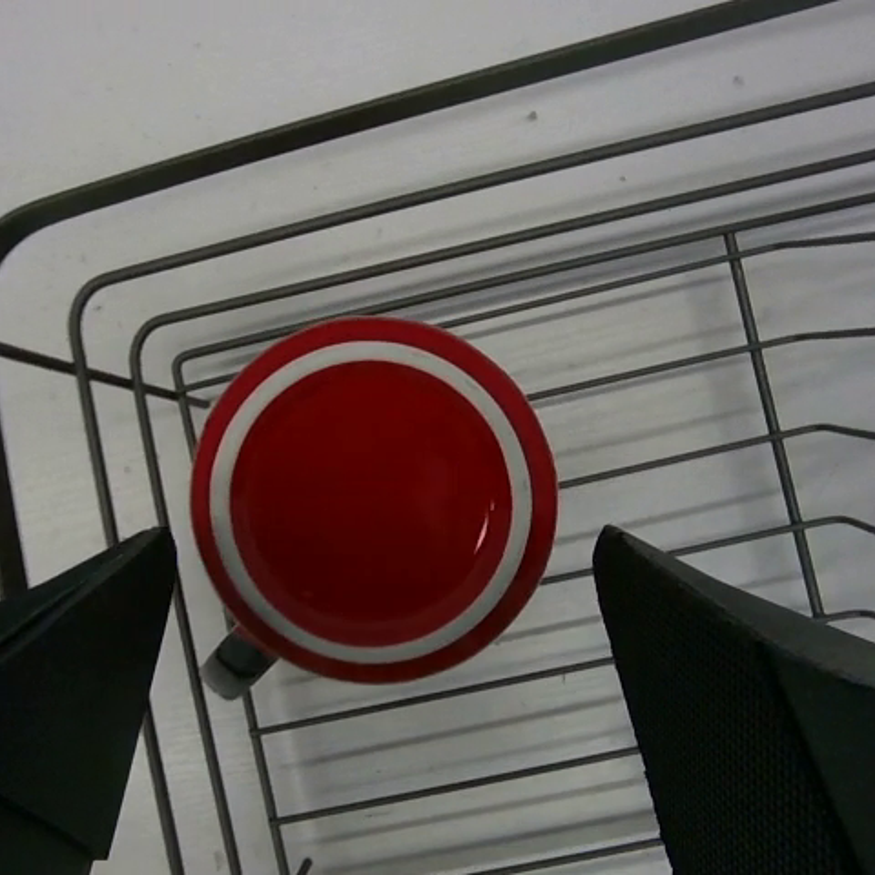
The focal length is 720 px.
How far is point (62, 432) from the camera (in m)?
0.27
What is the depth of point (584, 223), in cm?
25.9
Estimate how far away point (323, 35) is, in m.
0.27
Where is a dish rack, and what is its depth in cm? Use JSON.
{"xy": [540, 292], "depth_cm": 26.1}
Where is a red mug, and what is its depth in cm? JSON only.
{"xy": [374, 483], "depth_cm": 15.6}
